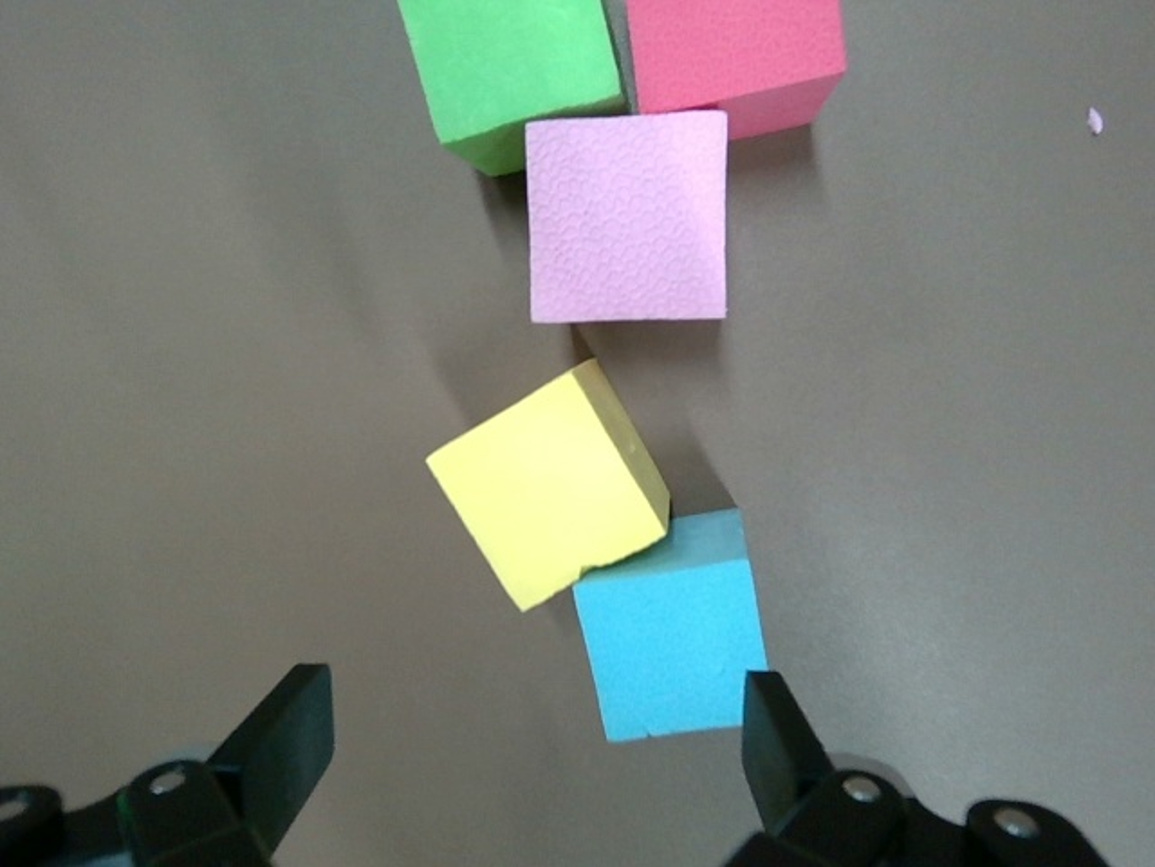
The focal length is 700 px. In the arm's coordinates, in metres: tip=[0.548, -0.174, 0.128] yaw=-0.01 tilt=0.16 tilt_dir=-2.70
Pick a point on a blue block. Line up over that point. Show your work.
Blue block: at (668, 624)
Going straight down, the gripper lands at: (582, 593)
Gap right in the image ≈ 0.028 m
Gap up in the image ≈ -0.009 m
Image right, in the arm's axes = (cos(yaw), sin(yaw)) = (cos(-0.01), sin(-0.01)) = (1.000, -0.010)
Image up, in the arm's axes = (-sin(yaw), cos(yaw)) = (0.010, 1.000)
Move = gap right × image right + gap up × image up = 0.028 × (1.000, -0.010) + (-0.009) × (0.010, 1.000) = (0.028, -0.009) m
Goal = tip + move = (0.548, -0.174) + (0.028, -0.009) = (0.576, -0.183) m
Distance to move = √(0.028² + (-0.009)²) = 0.029 m
Lined up before the move (within 0.02 m)? 0.029 ≥ 0.02, so no
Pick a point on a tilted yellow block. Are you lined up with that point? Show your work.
Tilted yellow block: at (547, 484)
Going straight down, the gripper lands at: (582, 593)
Gap right in the image ≈ -0.011 m
Gap up in the image ≈ 0.038 m
Image right, in the arm's axes = (cos(yaw), sin(yaw)) = (cos(-0.01), sin(-0.01)) = (1.000, -0.010)
Image up, in the arm's axes = (-sin(yaw), cos(yaw)) = (0.010, 1.000)
Move = gap right × image right + gap up × image up = -0.011 × (1.000, -0.010) + 0.038 × (0.010, 1.000) = (-0.011, 0.038) m
Goal = tip + move = (0.548, -0.174) + (-0.011, 0.038) = (0.537, -0.136) m
Distance to move = √((-0.011)² + 0.038²) = 0.040 m
Lined up (within 0.02 m)? 0.040 ≥ 0.02, so no
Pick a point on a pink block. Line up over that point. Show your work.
Pink block: at (630, 217)
Going straight down, the gripper lands at: (582, 593)
Gap right in the image ≈ 0.017 m
Gap up in the image ≈ 0.120 m
Image right, in the arm's axes = (cos(yaw), sin(yaw)) = (cos(-0.01), sin(-0.01)) = (1.000, -0.010)
Image up, in the arm's axes = (-sin(yaw), cos(yaw)) = (0.010, 1.000)
Move = gap right × image right + gap up × image up = 0.017 × (1.000, -0.010) + 0.120 × (0.010, 1.000) = (0.018, 0.120) m
Goal = tip + move = (0.548, -0.174) + (0.018, 0.120) = (0.566, -0.054) m
Distance to move = √(0.018² + 0.120²) = 0.121 m
Lined up before the move (within 0.02 m)? 0.121 ≥ 0.02, so no
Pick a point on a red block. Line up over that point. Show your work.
Red block: at (735, 65)
Going straight down, the gripper lands at: (582, 593)
Gap right in the image ≈ 0.047 m
Gap up in the image ≈ 0.162 m
Image right, in the arm's axes = (cos(yaw), sin(yaw)) = (cos(-0.01), sin(-0.01)) = (1.000, -0.010)
Image up, in the arm's axes = (-sin(yaw), cos(yaw)) = (0.010, 1.000)
Move = gap right × image right + gap up × image up = 0.047 × (1.000, -0.010) + 0.162 × (0.010, 1.000) = (0.049, 0.162) m
Goal = tip + move = (0.548, -0.174) + (0.049, 0.162) = (0.597, -0.012) m
Distance to move = √(0.049² + 0.162²) = 0.169 m
Lined up before the move (within 0.02 m)? 0.169 ≥ 0.02, so no
